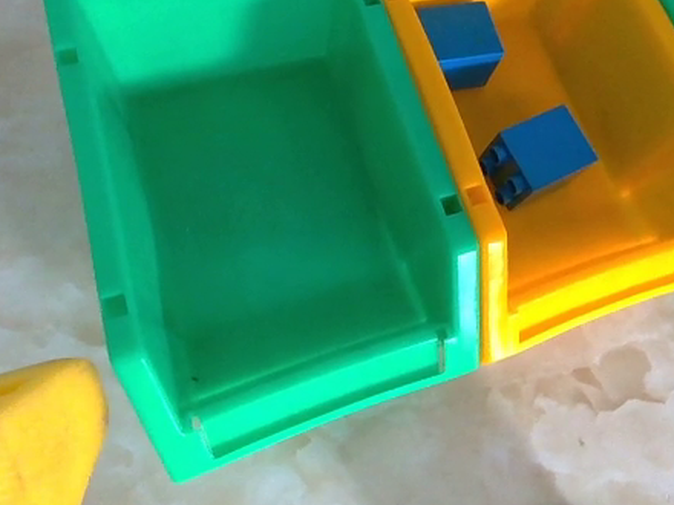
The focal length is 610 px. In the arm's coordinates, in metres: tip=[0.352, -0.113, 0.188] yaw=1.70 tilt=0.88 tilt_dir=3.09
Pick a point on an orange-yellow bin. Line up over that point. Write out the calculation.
Orange-yellow bin: at (628, 231)
Where the gripper would land: (321, 417)
Error right in the image: about 0.150 m
Error up in the image: about 0.087 m
Image right, in the arm's axes = (cos(yaw), sin(yaw)) = (cos(1.70), sin(1.70)) = (-0.129, 0.992)
Image up, in the arm's axes = (-sin(yaw), cos(yaw)) = (-0.992, -0.129)
Move = error right * image right + error up * image up = 0.150 * (-0.129, 0.992) + 0.087 * (-0.992, -0.129) = (-0.106, 0.138) m
Target = tip + move = (0.352, -0.113) + (-0.106, 0.138) = (0.246, 0.025) m
Length of the move = sqrt((-0.106)^2 + 0.138^2) = 0.174 m
Lined up before moving (within 0.02 m)? 0.174 >= 0.02, so no
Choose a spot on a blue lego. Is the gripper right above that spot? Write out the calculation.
Blue lego: at (536, 153)
Where the gripper would land: (321, 417)
Error right in the image: about 0.091 m
Error up in the image: about 0.111 m
Image right, in the arm's axes = (cos(yaw), sin(yaw)) = (cos(1.70), sin(1.70)) = (-0.129, 0.992)
Image up, in the arm's axes = (-sin(yaw), cos(yaw)) = (-0.992, -0.129)
Move = error right * image right + error up * image up = 0.091 * (-0.129, 0.992) + 0.111 * (-0.992, -0.129) = (-0.122, 0.076) m
Target = tip + move = (0.352, -0.113) + (-0.122, 0.076) = (0.230, -0.037) m
Length of the move = sqrt((-0.122)^2 + 0.076^2) = 0.144 m
Lined up (within 0.02 m)? 0.144 >= 0.02, so no
